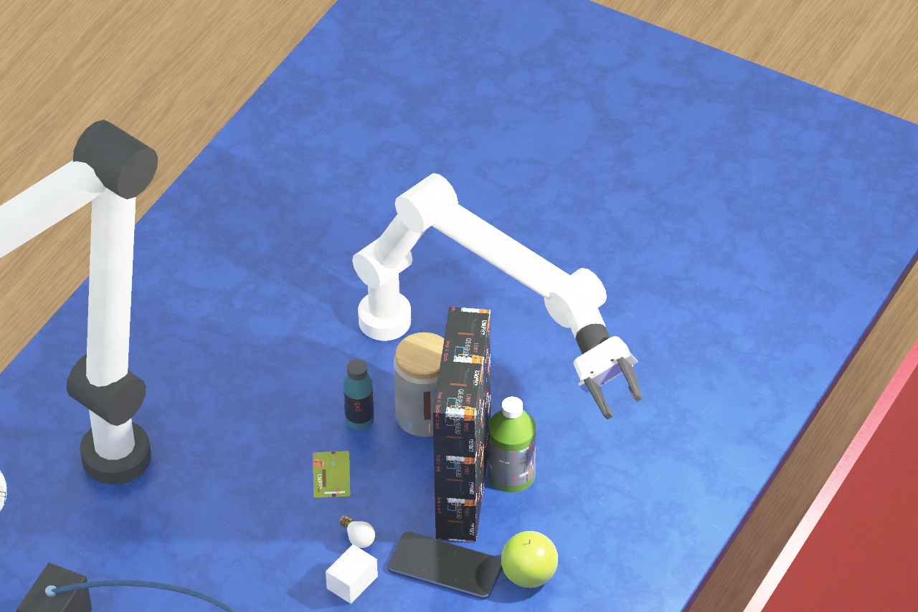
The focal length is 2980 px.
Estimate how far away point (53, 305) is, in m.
5.605
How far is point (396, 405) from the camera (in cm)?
443.8
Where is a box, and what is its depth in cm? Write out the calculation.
Position in the image: (351, 573)
Edge pixels: (333, 592), (370, 555)
Size in the image = sqrt((370 - 333)**2 + (592 - 555)**2) = 52 px
Real size ~ 7.4 cm
Depth = focal length * real size / size in the image = 2980 * 7.4 / 52 = 424.1 cm
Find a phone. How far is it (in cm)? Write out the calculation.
Position in the image: (445, 565)
Edge pixels: (394, 550), (496, 580)
Size in the image = sqrt((496 - 394)**2 + (580 - 550)**2) = 106 px
Real size ~ 15.5 cm
Depth = focal length * real size / size in the image = 2980 * 15.5 / 106 = 435.8 cm
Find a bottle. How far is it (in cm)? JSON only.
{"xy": [358, 395], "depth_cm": 440.2}
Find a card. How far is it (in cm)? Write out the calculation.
Position in the image: (331, 474)
Edge pixels: (314, 475), (349, 474)
Size in the image = sqrt((349 - 314)**2 + (475 - 474)**2) = 35 px
Real size ~ 5.3 cm
Depth = focal length * real size / size in the image = 2980 * 5.3 / 35 = 451.3 cm
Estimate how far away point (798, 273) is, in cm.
466.7
